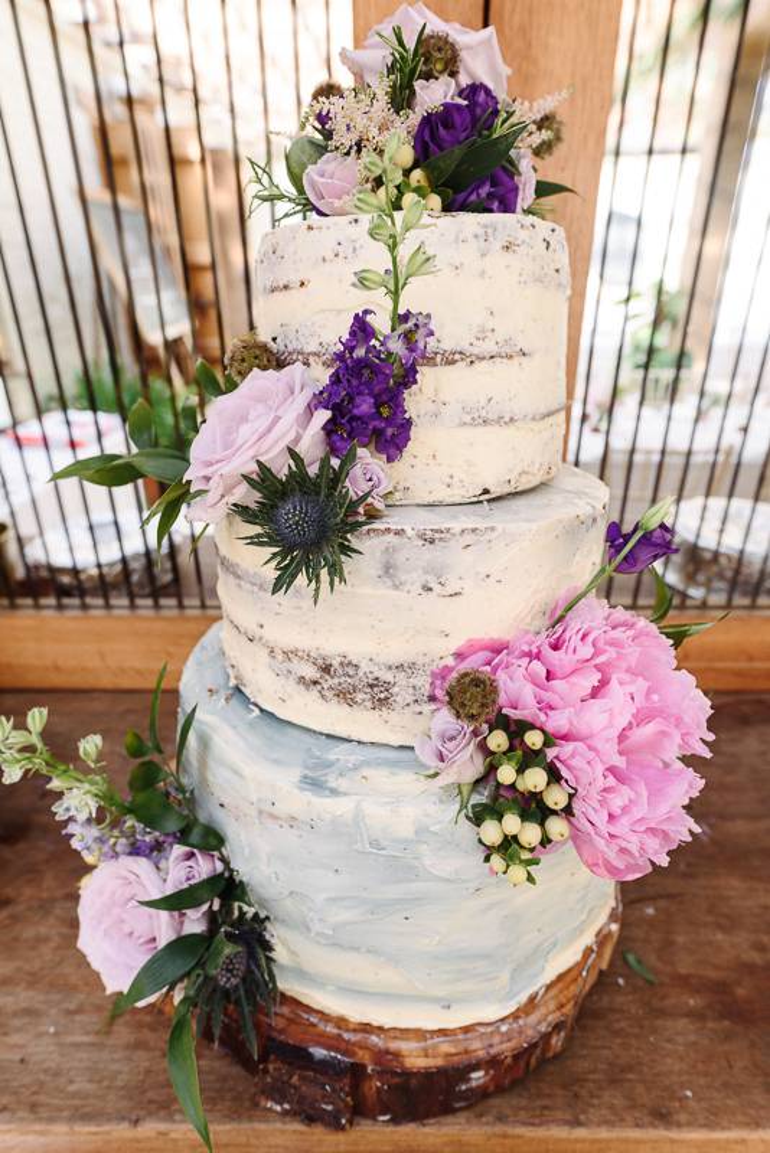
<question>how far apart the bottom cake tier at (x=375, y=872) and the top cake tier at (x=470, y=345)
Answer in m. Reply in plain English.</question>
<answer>In the real scene, the bottom cake tier at (x=375, y=872) and the top cake tier at (x=470, y=345) are separated by 0.277 m, point to point.</answer>
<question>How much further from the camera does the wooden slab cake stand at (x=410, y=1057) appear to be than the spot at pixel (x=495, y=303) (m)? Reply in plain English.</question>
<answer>The extra depth of the wooden slab cake stand at (x=410, y=1057) over the spot at pixel (x=495, y=303) is 0.071 m.</answer>
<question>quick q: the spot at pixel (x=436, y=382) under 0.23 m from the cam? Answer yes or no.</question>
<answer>no</answer>
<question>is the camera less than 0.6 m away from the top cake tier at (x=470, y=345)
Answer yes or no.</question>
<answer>yes</answer>
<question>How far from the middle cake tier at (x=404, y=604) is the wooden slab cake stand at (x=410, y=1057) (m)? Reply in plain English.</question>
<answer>The wooden slab cake stand at (x=410, y=1057) and the middle cake tier at (x=404, y=604) are 0.270 m apart.</answer>
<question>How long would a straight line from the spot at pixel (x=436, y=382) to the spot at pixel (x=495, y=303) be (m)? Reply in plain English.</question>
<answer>Measured point to point, the spot at pixel (x=436, y=382) and the spot at pixel (x=495, y=303) are 0.049 m apart.</answer>
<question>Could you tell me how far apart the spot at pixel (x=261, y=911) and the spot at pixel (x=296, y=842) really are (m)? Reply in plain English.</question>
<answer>The vector from the spot at pixel (x=261, y=911) to the spot at pixel (x=296, y=842) has a length of 0.070 m.</answer>
